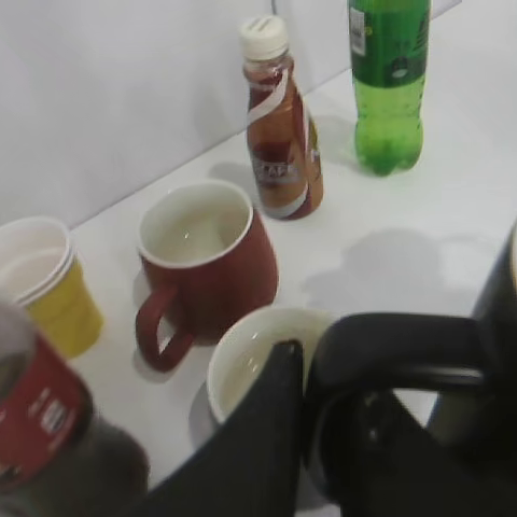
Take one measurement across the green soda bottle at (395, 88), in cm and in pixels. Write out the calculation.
Actual size ≈ 5.5 cm
Opposite edges: (354, 88), (423, 88)
Size in pixels = 423 - 354 = 69 px
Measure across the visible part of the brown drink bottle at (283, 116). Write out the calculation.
Actual size ≈ 4.7 cm
Opposite edges: (247, 125), (308, 111)
Size in pixels = √((308 - 247)² + (125 - 111)²) = 63 px
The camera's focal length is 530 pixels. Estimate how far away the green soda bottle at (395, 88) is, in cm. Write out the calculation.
Depth = focal length × actual size / size in pixels = 530 × 5.5 / 69 = 42.2 cm
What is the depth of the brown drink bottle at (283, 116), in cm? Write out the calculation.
Depth = focal length × actual size / size in pixels = 530 × 4.7 / 63 = 39.5 cm
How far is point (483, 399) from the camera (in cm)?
9.1
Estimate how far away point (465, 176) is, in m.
0.47
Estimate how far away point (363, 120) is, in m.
0.46
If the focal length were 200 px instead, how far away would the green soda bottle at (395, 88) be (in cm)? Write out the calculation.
Depth = focal length × actual size / size in pixels = 200 × 5.5 / 69 = 15.9 cm
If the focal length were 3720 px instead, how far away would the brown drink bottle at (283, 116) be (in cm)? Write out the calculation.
Depth = focal length × actual size / size in pixels = 3720 × 4.7 / 63 = 277.5 cm
